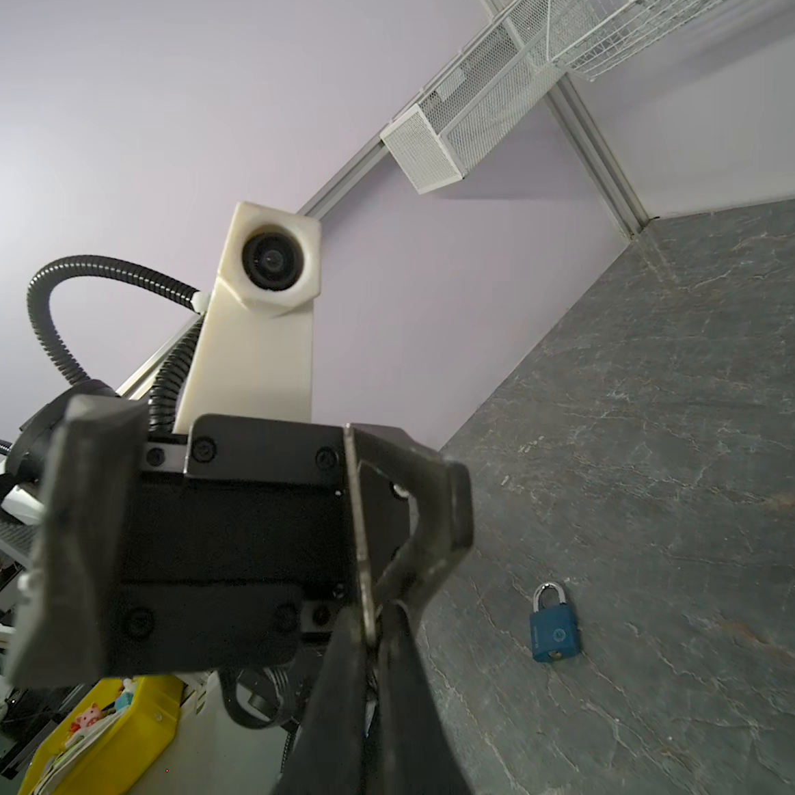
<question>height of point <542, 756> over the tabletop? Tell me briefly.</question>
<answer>Its height is 0.0 inches.</answer>
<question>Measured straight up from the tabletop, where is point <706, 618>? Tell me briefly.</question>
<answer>It's 0.0 inches up.</answer>
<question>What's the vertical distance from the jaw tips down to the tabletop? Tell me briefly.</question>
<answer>The drop is 12.0 inches.</answer>
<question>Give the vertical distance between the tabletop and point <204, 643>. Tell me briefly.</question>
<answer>It's 12.3 inches up.</answer>
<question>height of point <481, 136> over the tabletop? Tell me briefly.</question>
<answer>Its height is 11.7 inches.</answer>
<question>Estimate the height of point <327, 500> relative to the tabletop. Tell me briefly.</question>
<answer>It's 12.0 inches up.</answer>
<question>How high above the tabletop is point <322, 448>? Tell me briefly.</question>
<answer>It's 12.5 inches up.</answer>
